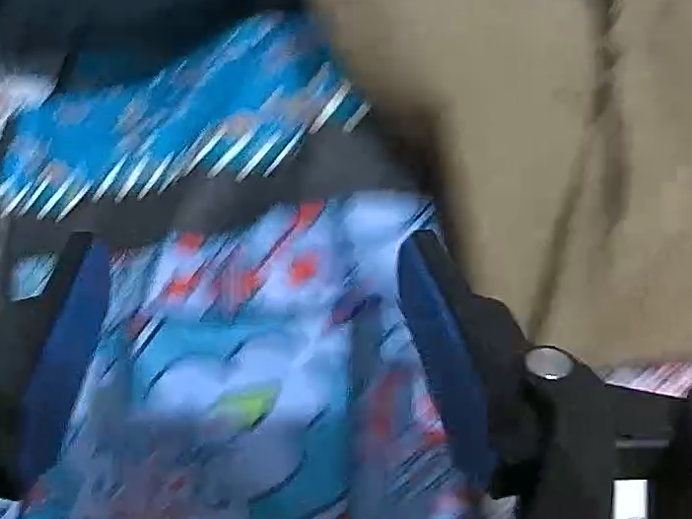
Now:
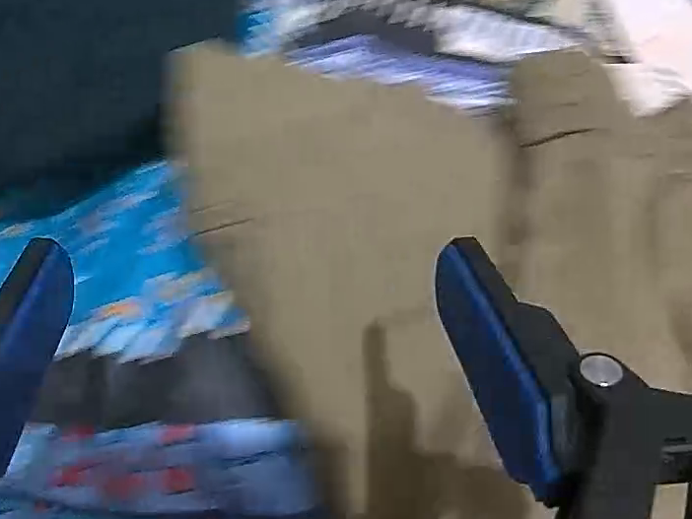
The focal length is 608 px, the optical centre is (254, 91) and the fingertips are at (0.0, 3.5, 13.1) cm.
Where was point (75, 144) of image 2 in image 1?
[175, 0]
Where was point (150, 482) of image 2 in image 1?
[270, 274]
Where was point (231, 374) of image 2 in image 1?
[356, 158]
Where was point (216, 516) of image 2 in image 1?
[341, 305]
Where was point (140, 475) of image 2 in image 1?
[259, 269]
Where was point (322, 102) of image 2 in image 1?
out of view
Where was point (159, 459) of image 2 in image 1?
[282, 248]
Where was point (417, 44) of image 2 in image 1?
out of view
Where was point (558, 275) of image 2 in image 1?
[654, 95]
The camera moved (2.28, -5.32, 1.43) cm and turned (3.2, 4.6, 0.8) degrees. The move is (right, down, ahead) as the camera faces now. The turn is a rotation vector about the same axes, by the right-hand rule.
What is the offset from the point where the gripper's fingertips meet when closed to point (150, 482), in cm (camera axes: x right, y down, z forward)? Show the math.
In image 1: (270, 274)
Lens distortion: too large to triangulate
Depth ≈ 14.9 cm
Right of the camera ≈ -3.0 cm
Down from the camera ≈ 11.4 cm
From the fingertips = (right, down, depth) - fingertips = (-3.0, 11.4, 14.9) - (0.0, 3.5, 13.1) = (-3.0, 7.9, 1.8) cm
Between the fingers? no
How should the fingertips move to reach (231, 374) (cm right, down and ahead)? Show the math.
In image 1: (356, 158)
Lens distortion: too large to triangulate
Depth ≈ 16.2 cm
Right of the camera ≈ -0.7 cm
Down from the camera ≈ 8.2 cm
From the fingertips = (right, down, depth) - fingertips = (-0.7, 8.2, 16.2) - (0.0, 3.5, 13.1) = (-0.7, 4.7, 3.1) cm
Between the fingers? no
